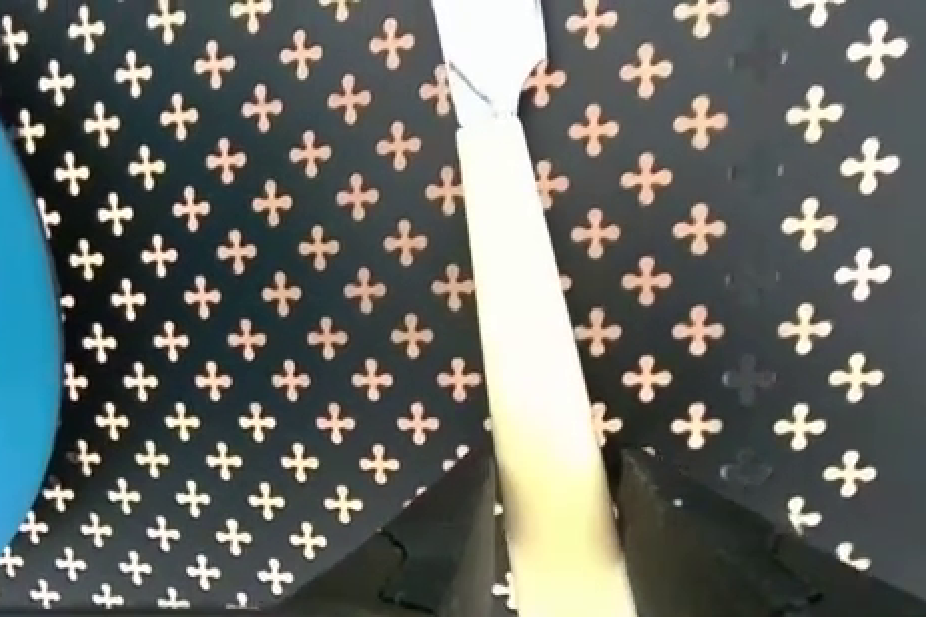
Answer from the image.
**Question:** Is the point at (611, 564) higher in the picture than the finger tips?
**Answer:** no

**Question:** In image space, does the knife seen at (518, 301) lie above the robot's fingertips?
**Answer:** yes

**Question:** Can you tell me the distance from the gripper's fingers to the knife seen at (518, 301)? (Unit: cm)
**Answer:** 3.0

